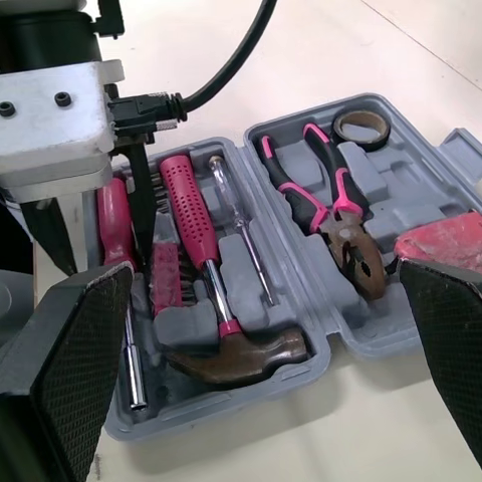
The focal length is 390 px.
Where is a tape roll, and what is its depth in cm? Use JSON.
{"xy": [368, 119], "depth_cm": 31.2}
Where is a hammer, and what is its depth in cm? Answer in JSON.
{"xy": [243, 362], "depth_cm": 20.1}
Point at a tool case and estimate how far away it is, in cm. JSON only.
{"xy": [415, 183], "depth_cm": 26.9}
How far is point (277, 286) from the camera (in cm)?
22.8
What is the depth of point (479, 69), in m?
0.36
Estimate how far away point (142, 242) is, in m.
0.24
